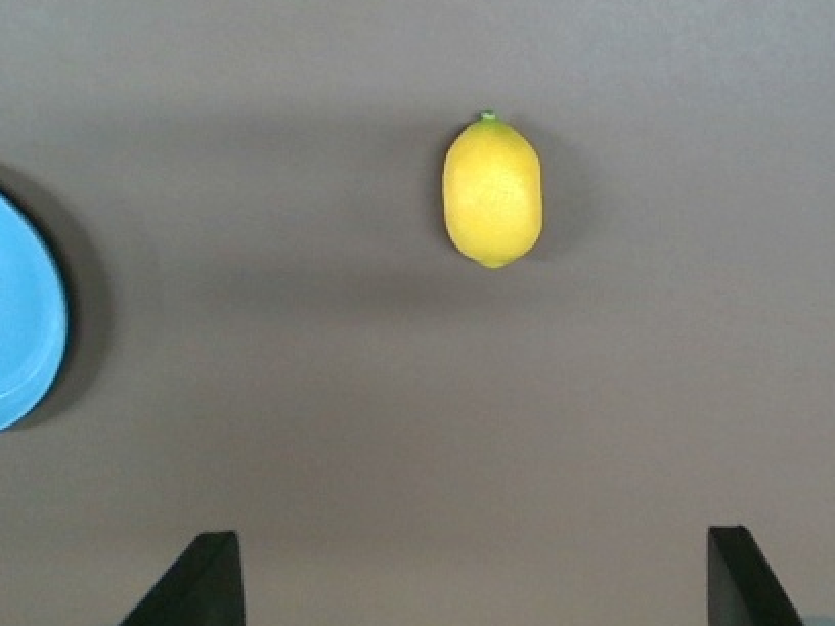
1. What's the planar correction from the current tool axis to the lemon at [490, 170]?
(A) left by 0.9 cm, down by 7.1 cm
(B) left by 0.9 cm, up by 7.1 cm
B
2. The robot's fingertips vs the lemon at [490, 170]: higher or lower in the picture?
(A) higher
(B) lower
B
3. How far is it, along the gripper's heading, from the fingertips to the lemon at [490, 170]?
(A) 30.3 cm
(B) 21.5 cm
A
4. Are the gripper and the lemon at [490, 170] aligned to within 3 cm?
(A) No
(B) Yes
A
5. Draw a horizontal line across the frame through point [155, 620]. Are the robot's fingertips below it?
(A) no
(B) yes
A
